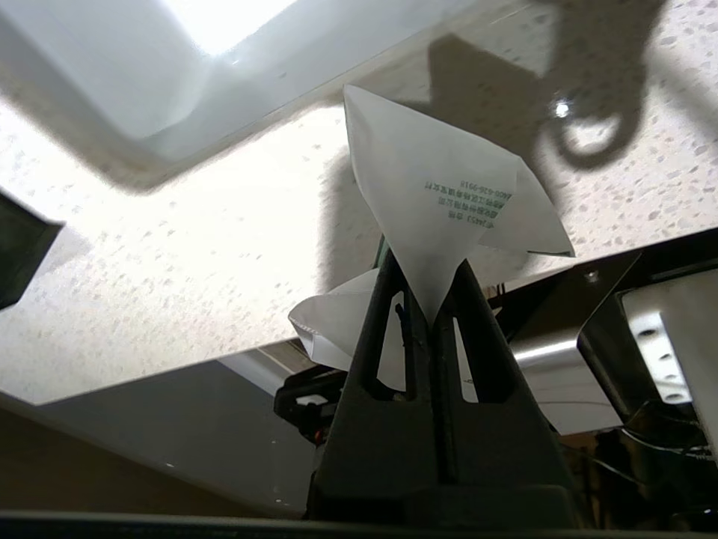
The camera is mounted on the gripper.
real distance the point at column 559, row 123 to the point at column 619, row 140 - 24 mm
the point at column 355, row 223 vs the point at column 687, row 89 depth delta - 74 mm
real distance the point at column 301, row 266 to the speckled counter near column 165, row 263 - 74 mm
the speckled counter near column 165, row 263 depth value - 264 mm
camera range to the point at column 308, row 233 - 234 mm
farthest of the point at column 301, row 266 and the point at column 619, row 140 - The point at column 301, row 266
